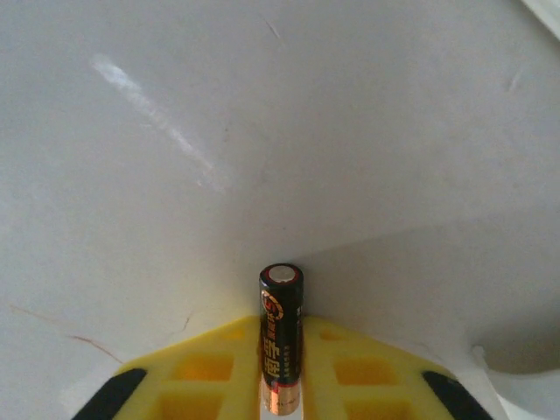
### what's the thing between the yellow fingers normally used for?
it's used to power small electronic devices.

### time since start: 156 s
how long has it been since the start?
156 seconds

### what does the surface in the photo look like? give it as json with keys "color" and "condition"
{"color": "light grey", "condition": "scuffed, with a few marks"}

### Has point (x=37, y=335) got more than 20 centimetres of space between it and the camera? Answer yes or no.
no

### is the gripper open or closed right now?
closed on something

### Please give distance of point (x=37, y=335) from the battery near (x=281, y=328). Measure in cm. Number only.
8.3

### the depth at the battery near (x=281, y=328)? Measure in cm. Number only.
8.1

